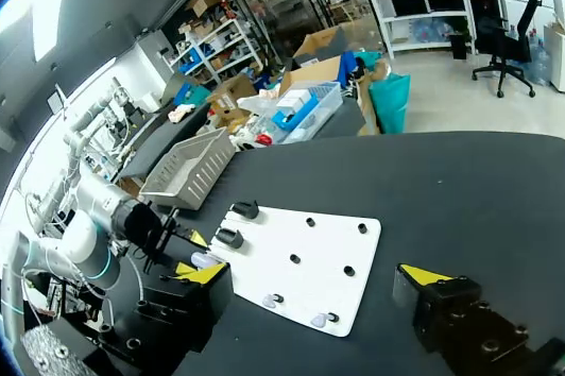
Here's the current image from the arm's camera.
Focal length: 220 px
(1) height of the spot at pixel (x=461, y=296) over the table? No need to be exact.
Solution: Its height is 18 cm.
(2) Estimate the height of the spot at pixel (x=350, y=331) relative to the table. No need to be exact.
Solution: Its height is 0 cm.
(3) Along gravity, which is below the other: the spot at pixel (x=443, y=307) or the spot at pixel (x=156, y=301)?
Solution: The spot at pixel (x=443, y=307) is lower.
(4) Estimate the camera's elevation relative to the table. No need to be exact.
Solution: It's 27 cm up.
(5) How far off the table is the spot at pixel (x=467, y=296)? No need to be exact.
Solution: Its height is 18 cm.
